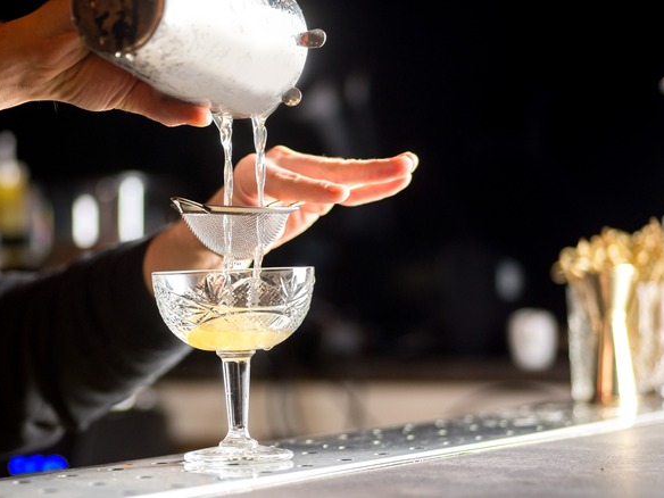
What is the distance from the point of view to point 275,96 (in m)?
0.83

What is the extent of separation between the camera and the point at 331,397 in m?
3.34

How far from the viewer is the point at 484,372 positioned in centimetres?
300

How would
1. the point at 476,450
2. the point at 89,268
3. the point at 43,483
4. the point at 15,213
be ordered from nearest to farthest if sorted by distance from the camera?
the point at 43,483 < the point at 476,450 < the point at 89,268 < the point at 15,213

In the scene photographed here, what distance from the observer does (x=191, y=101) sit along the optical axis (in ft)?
2.69

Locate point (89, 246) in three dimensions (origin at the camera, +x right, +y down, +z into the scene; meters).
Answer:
(-0.72, -0.01, 3.11)

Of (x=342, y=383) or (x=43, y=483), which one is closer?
(x=43, y=483)

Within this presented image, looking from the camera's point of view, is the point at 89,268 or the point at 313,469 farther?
the point at 89,268

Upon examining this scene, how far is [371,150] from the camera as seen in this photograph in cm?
335

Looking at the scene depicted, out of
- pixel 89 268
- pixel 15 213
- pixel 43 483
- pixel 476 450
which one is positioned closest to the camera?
pixel 43 483

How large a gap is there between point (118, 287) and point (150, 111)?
1.70ft

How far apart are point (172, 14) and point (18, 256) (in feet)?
7.65

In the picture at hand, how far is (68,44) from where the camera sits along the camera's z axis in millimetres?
786

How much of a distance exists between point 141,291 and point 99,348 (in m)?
0.13

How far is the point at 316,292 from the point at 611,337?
6.96 feet

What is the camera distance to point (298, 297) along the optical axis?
2.80 feet

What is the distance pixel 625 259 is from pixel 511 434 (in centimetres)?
55

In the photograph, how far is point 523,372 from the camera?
294cm

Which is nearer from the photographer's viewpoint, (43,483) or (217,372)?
(43,483)

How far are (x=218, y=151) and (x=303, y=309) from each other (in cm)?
273

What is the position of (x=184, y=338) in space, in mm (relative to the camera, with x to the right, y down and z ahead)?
(-122, 74, 874)

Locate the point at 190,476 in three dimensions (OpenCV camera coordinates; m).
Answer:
(-0.10, 0.16, 0.75)

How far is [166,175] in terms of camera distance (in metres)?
3.66
